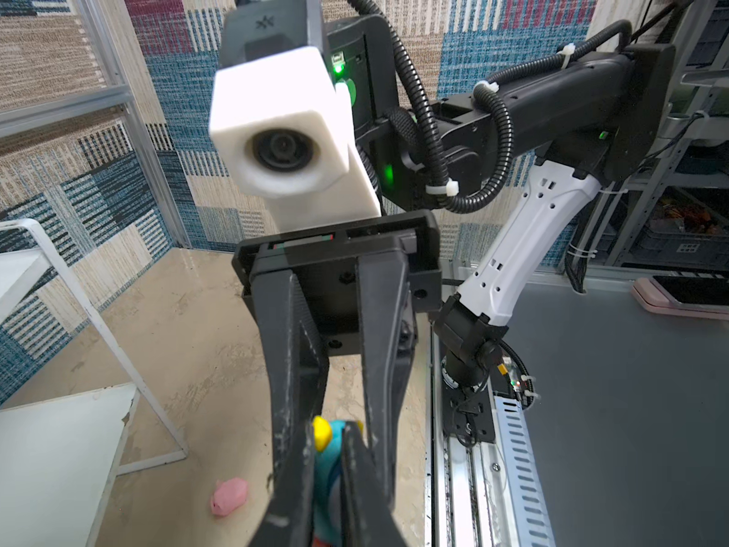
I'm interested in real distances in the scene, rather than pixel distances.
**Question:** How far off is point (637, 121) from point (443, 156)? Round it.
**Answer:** Estimated: 26cm.

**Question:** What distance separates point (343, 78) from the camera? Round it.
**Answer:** Approximately 16cm.

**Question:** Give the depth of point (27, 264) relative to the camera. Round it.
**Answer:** 21cm.

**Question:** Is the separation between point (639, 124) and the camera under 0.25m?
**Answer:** No

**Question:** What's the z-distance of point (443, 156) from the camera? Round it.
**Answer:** I'd say 20cm.

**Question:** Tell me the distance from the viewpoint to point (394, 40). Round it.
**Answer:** Maybe 18cm.

